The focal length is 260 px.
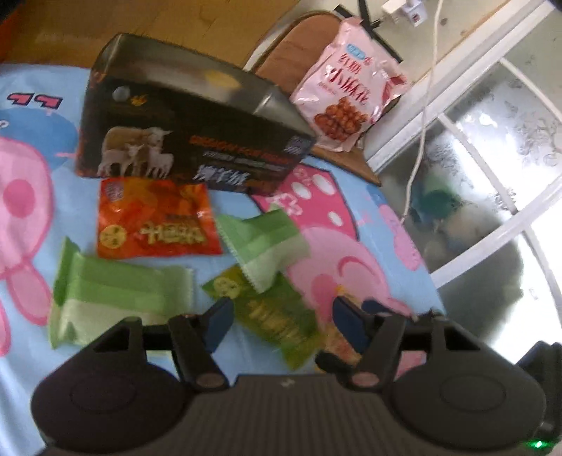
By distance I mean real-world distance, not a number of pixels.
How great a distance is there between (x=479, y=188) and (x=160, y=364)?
0.67m

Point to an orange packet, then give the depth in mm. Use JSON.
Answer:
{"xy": [154, 219], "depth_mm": 166}

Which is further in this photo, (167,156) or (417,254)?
(417,254)

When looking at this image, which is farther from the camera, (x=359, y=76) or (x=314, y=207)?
(x=359, y=76)

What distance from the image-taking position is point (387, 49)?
1.380 ft

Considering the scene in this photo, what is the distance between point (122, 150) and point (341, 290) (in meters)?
0.23

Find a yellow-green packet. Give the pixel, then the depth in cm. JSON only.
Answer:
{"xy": [274, 315], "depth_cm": 19.0}

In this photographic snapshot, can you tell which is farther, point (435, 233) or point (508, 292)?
point (435, 233)

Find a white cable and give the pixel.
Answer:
(421,143)

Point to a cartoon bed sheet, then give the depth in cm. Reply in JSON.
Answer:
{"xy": [386, 224], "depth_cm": 45.3}

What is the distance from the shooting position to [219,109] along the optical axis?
0.16 meters

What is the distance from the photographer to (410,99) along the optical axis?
1.832 ft

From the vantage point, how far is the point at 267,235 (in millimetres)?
215

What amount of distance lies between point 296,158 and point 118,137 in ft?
0.53

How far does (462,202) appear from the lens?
529 mm

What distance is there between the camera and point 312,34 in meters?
0.34

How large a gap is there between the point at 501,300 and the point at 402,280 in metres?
0.31

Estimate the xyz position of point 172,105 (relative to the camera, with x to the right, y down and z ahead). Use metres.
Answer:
(-0.075, -0.088, 0.143)

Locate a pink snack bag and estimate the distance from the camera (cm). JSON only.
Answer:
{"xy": [347, 98], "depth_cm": 39.1}

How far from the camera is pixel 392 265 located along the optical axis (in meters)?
0.37

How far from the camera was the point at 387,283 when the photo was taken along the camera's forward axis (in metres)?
0.33

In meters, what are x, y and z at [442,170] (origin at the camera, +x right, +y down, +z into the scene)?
(0.394, -0.177, 0.565)
